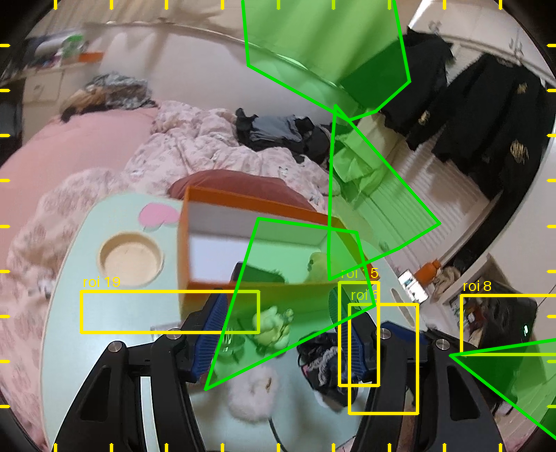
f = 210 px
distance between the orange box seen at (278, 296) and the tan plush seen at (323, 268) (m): 0.114
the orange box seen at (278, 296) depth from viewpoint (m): 0.189
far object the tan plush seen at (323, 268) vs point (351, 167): point (351, 167)
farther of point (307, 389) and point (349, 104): point (349, 104)
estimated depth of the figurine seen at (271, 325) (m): 0.178
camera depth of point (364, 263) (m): 0.287
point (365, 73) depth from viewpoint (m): 0.954
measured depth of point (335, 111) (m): 1.315
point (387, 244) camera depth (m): 1.008
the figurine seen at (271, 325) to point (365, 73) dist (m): 1.442
